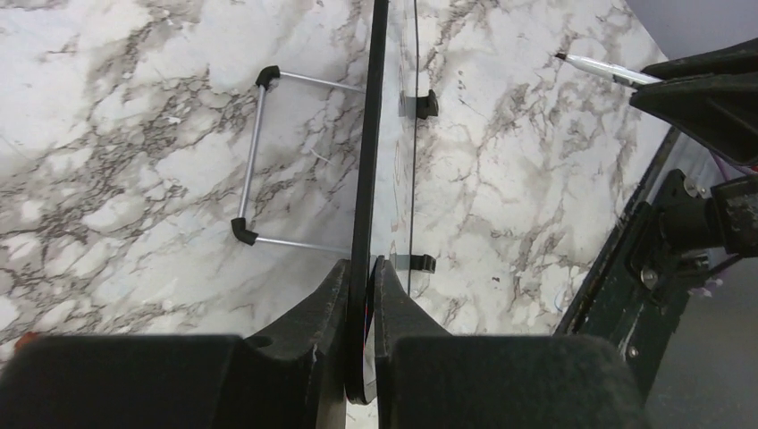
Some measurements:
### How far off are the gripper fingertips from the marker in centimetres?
20.9

